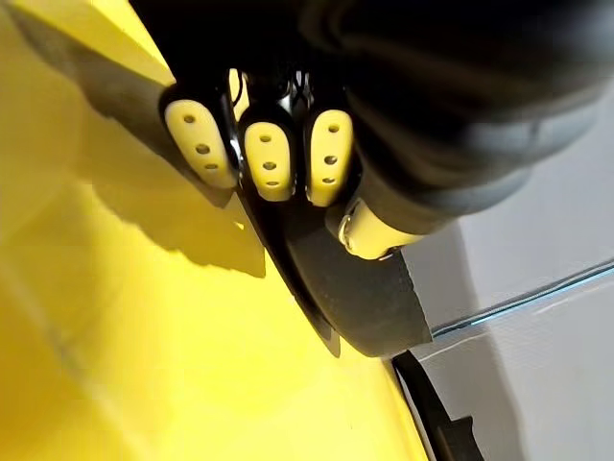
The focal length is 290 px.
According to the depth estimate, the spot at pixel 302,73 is 7.9 centimeters from the camera.
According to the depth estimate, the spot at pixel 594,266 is 79.9 centimeters from the camera.
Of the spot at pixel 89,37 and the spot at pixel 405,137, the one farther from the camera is the spot at pixel 89,37.
